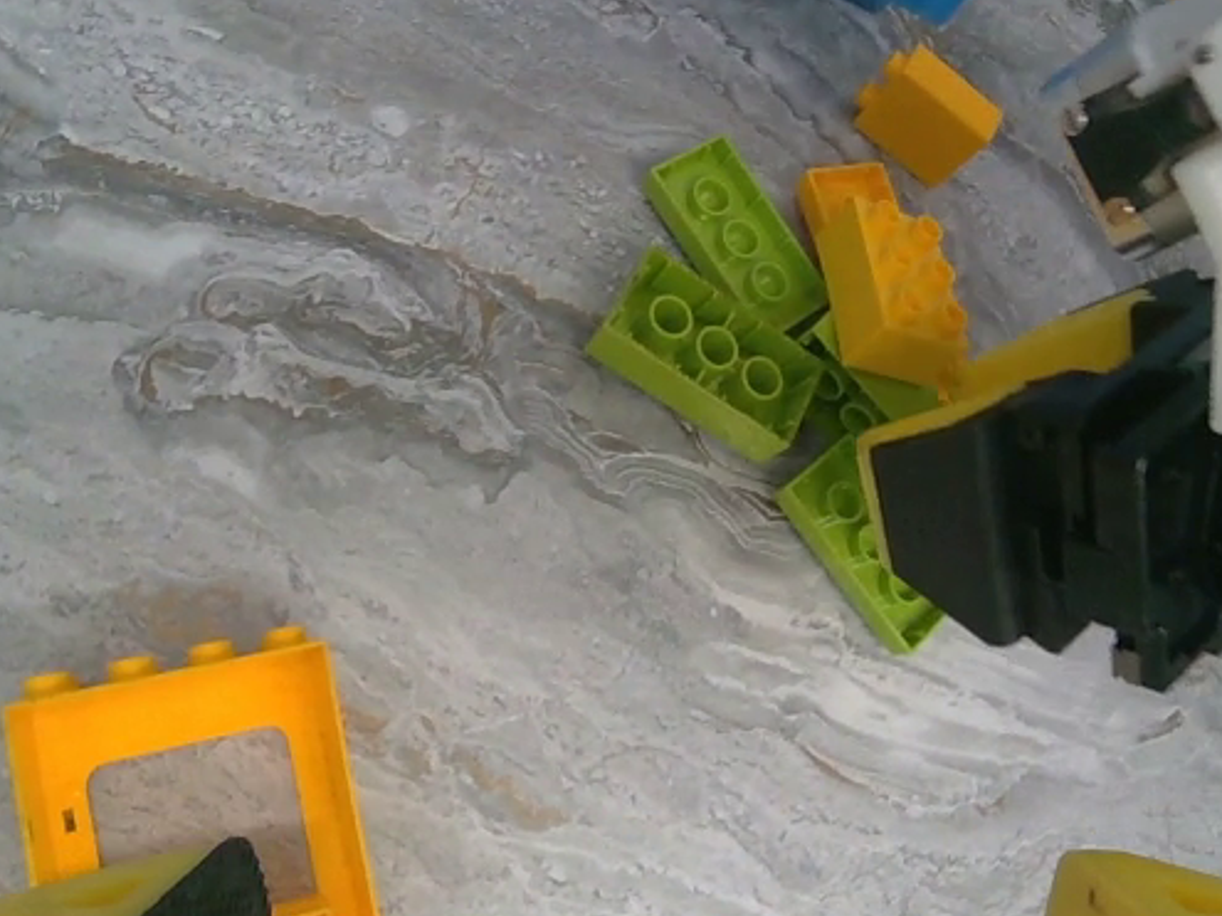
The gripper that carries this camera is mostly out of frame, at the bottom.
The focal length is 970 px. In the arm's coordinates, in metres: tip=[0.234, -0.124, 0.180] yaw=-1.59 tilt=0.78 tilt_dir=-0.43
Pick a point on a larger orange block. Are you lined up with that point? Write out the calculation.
Larger orange block: at (191, 811)
Spot straight below the gripper: (403, 836)
Error right in the picture ≈ -0.050 m
Error up in the picture ≈ 0.006 m
Picture right, in the arm's axes = (cos(yaw), sin(yaw)) = (cos(-1.59), sin(-1.59)) = (-0.019, -1.000)
Picture up, in the arm's axes = (-sin(yaw), cos(yaw)) = (1.000, -0.019)
Move = error right * picture right + error up * picture up = -0.050 * (-0.019, -1.000) + 0.006 * (1.000, -0.019) = (0.007, 0.050) m
Goal = tip + move = (0.234, -0.124) + (0.007, 0.050) = (0.241, -0.074) m
Length of the move = sqrt(0.007^2 + 0.050^2) = 0.050 m
Lined up (within 0.02 m)? 0.050 >= 0.02, so no
